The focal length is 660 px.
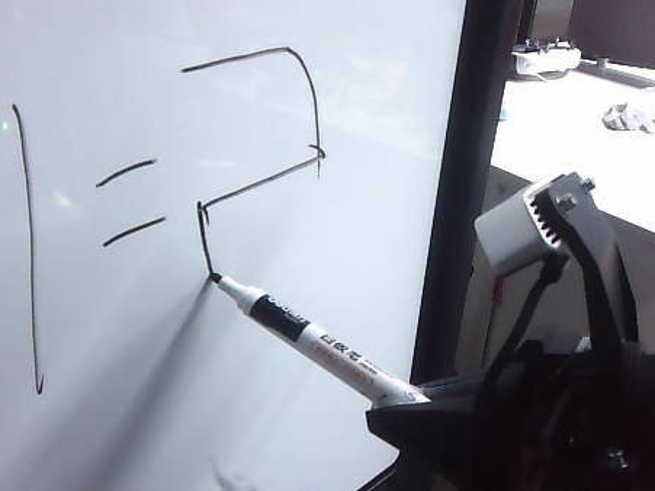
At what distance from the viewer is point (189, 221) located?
314mm

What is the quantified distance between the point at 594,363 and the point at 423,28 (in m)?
0.22

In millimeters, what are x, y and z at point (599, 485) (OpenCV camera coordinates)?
(94, 83, 225)

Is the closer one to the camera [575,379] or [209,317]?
[575,379]

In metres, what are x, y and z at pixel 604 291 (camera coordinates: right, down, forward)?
(0.096, 0.016, 0.226)

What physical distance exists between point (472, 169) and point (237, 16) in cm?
21.2

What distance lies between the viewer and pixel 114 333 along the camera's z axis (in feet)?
1.01

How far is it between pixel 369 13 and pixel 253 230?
12.8 cm

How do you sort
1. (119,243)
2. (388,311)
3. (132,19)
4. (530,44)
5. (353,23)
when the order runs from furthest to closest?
(530,44), (388,311), (353,23), (119,243), (132,19)

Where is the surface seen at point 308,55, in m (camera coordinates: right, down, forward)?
(-0.009, -0.093, 0.327)

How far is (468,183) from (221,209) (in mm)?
196

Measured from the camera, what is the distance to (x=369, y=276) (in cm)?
43.7

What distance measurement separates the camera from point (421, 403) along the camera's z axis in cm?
28.6

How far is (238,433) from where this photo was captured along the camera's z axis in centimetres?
40.2

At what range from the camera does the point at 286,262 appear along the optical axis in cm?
37.3

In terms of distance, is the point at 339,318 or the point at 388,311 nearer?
the point at 339,318

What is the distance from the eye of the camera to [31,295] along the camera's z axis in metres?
0.27

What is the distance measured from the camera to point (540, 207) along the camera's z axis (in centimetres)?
23.6

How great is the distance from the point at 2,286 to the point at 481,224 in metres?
0.19

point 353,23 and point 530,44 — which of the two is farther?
point 530,44

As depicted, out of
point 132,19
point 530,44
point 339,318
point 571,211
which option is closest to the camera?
point 571,211

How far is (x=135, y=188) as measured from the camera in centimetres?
28.8

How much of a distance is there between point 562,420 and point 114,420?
214 mm
